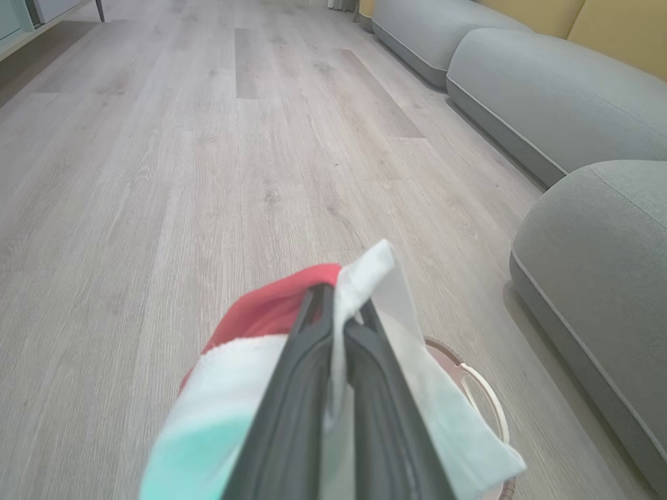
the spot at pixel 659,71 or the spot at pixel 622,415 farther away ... the spot at pixel 659,71
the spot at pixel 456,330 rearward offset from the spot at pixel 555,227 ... 3.9 inches
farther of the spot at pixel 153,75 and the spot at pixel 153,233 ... the spot at pixel 153,75
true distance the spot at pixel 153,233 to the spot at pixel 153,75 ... 42.3 inches
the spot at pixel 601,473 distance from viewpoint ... 21.0 inches
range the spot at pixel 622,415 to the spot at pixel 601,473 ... 4.4 inches
